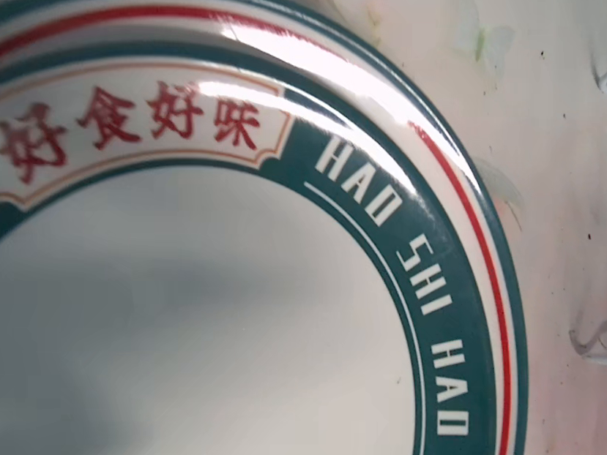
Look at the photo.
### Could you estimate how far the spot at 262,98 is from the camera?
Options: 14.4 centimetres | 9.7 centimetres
14.4 centimetres

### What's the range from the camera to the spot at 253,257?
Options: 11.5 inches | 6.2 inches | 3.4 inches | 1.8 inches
6.2 inches

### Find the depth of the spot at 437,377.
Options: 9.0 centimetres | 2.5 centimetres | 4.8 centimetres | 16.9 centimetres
16.9 centimetres

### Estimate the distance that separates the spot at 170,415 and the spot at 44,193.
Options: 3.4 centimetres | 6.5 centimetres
6.5 centimetres

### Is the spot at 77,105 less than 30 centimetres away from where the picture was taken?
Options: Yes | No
Yes

